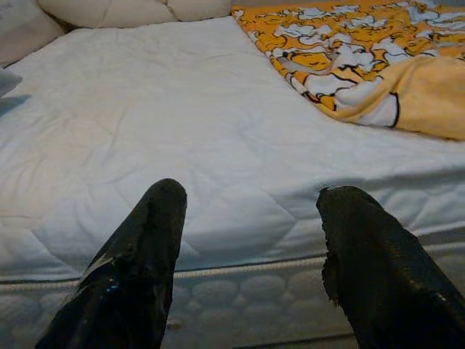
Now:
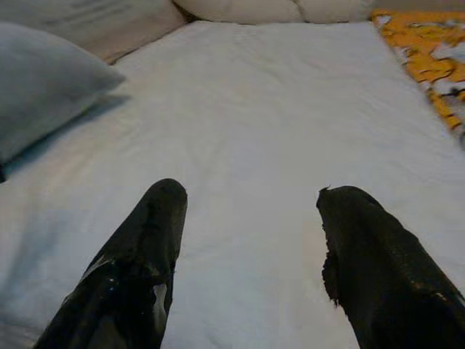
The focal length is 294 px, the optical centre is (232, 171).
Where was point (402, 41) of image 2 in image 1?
[253, 27]
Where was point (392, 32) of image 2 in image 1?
[246, 21]
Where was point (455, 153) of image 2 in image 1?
[286, 89]
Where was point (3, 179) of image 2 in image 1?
out of view
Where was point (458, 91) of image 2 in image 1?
[287, 54]
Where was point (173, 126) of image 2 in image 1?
[77, 110]
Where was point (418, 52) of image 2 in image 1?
[263, 33]
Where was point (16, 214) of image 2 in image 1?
out of view
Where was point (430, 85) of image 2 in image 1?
[271, 52]
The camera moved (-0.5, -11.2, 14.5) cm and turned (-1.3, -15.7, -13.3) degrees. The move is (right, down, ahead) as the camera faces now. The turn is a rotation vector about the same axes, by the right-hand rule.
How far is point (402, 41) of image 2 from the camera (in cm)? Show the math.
In image 1: (253, 27)
Lens distortion: small
Without the rotation = (253, 27) rotated by (1.3, 15.7, 13.3) degrees = (375, 26)
Parallax in x = 375 − 402 = -27 px
Pixels from centre = 375 − 232 = 143 px
Depth = (focal length × move right − pixels from centre × move ahead) ÷ parallax = (294 × (-0.5) − 143 × 14.5) ÷ (-27) = (-147 − 2073.5) ÷ (-27) = -2220.5 ÷ (-27) = 82.2 cm
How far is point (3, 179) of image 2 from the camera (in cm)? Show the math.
In image 1: out of view, so can't triangulate
Depth by eye ≈ 40.2 cm
